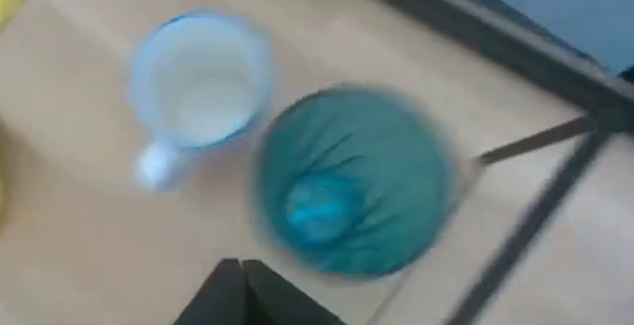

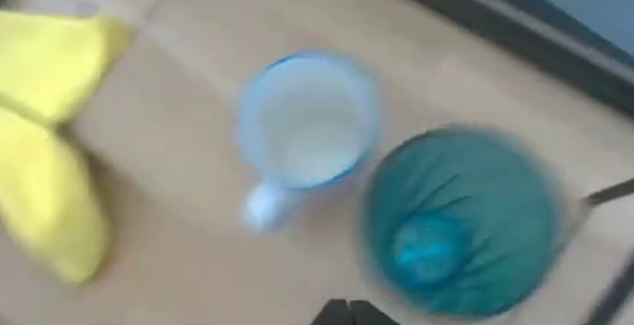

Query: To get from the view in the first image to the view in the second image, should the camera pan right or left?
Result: left
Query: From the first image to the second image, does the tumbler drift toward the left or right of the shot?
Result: right
